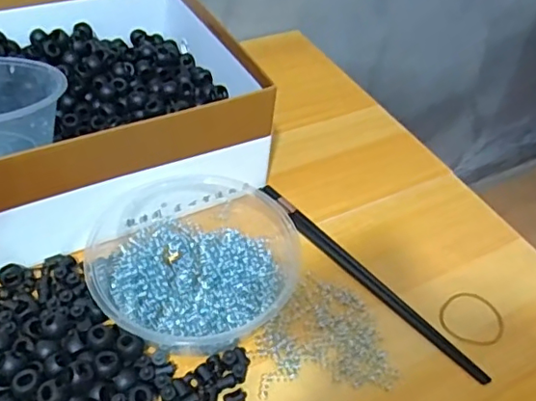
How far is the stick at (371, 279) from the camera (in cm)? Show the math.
Opposite edges: (261, 188), (488, 383)
Physical size ≈ 24.1 cm
Size in the image = √((488 - 261)² + (383 - 188)²) = 299 px
Focal length ≈ 550 px
Distance from the camera = focal length × physical size / size in the image = 550 × 24.1 / 299 = 44.3 cm
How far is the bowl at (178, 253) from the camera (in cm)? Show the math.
Opposite edges: (83, 263), (300, 263)
Physical size ≈ 16.3 cm
Size in the image = 300 - 83 = 217 px
Distance from the camera = focal length × physical size / size in the image = 550 × 16.3 / 217 = 41.3 cm
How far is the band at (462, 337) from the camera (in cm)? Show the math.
Opposite edges: (438, 320), (504, 320)
Physical size ≈ 5.0 cm
Size in the image = 504 - 438 = 66 px
Distance from the camera = focal length × physical size / size in the image = 550 × 5.0 / 66 = 41.7 cm
